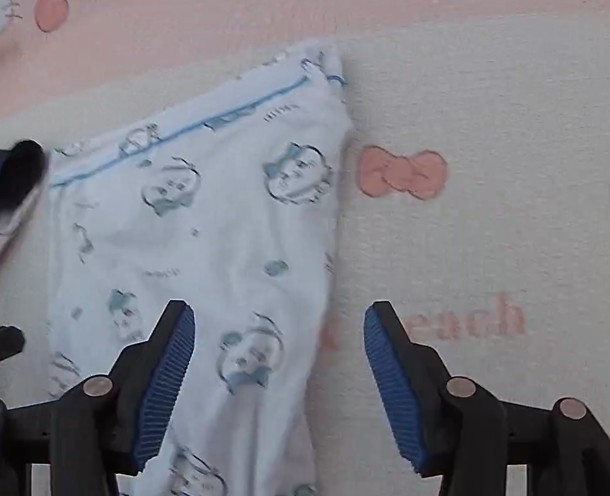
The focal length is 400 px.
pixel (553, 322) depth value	16.4 cm
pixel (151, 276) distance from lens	23.7 cm
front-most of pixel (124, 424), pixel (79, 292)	pixel (124, 424)
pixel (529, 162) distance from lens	19.6 cm
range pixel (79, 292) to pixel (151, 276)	6.9 cm
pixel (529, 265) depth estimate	17.7 cm
